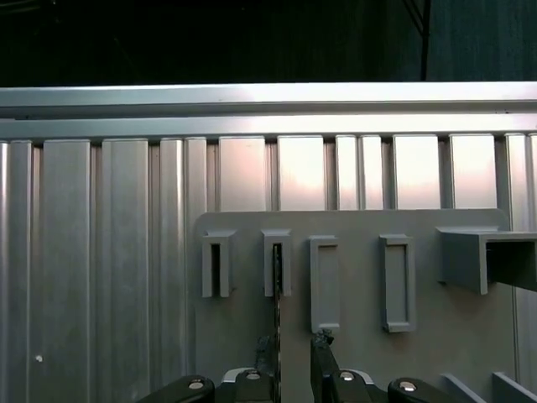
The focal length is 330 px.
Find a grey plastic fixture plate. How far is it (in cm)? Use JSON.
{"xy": [457, 333], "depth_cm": 21.8}
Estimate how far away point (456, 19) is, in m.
1.096
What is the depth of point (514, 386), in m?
0.200
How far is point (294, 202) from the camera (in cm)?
22.4
